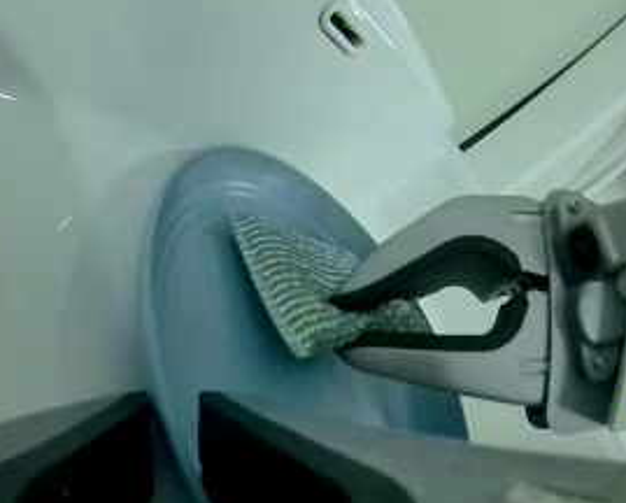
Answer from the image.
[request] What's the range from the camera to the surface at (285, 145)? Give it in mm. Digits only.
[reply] 246
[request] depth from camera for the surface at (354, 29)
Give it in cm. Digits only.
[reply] 21.0
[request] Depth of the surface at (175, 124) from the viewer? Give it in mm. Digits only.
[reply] 168
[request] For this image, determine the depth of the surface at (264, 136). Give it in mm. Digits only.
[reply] 224
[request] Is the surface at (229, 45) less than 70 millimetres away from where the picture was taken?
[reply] no
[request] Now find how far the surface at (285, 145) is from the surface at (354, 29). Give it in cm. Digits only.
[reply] 9.0
